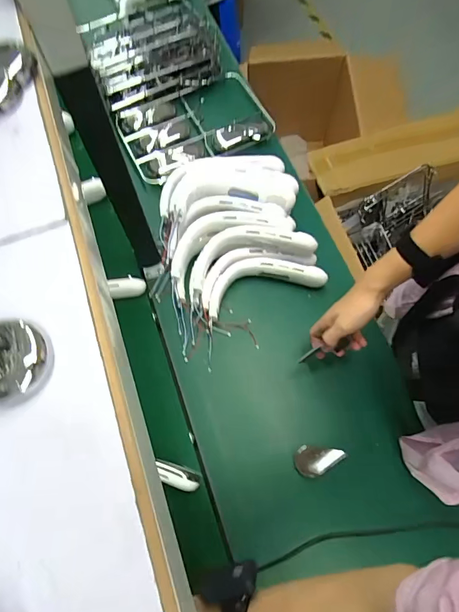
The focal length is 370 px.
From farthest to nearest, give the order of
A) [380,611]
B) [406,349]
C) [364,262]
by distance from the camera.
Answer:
[364,262] → [406,349] → [380,611]

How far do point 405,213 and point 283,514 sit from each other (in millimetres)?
1174

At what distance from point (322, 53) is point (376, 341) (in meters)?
1.552

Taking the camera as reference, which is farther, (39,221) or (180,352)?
(180,352)

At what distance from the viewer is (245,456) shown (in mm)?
601

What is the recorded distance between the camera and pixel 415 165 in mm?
1376

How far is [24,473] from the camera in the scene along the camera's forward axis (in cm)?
19.3

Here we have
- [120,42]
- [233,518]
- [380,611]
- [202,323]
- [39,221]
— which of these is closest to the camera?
[39,221]

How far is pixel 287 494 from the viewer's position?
0.568m

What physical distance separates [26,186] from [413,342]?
575 millimetres

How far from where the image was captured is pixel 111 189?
54.6cm

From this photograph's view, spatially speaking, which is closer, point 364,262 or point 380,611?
point 380,611

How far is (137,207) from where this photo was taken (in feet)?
1.929

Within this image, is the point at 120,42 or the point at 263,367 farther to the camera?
the point at 120,42

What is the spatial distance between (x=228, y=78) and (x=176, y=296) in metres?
0.646

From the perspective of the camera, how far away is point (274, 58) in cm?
167.5

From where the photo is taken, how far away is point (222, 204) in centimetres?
70.8

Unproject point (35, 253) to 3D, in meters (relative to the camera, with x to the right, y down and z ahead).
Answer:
(-0.132, -0.034, 0.245)

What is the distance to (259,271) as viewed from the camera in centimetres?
72.2

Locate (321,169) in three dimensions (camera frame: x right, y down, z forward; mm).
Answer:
(311, -460, 1340)

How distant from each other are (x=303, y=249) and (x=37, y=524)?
0.620 metres

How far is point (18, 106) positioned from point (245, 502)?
1.871 feet

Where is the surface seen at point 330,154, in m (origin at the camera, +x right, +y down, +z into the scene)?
(0.346, -0.519, 1.360)
